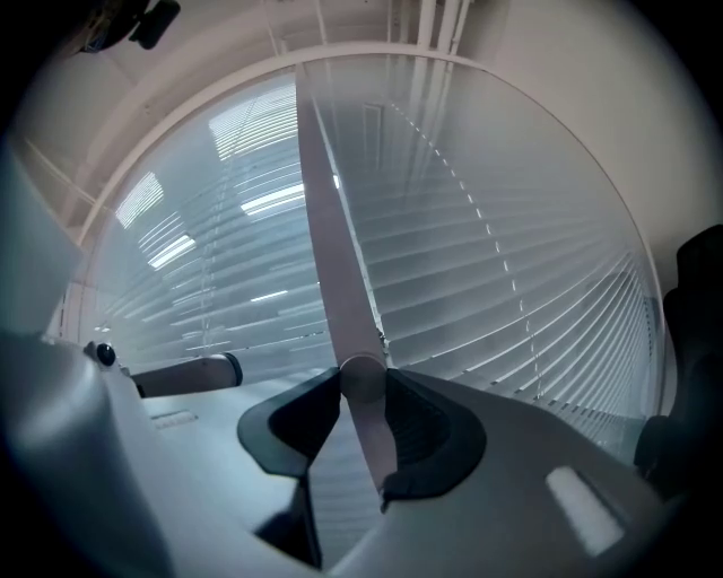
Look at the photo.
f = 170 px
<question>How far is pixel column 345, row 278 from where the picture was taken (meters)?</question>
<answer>Estimated at 0.114 meters.</answer>
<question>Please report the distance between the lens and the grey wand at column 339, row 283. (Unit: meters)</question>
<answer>0.113 meters, roughly.</answer>
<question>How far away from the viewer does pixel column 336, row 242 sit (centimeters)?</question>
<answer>Estimated at 12.0 centimeters.</answer>
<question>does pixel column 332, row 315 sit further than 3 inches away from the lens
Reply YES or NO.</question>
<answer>YES</answer>
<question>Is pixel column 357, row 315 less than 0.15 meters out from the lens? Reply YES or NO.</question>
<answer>YES</answer>
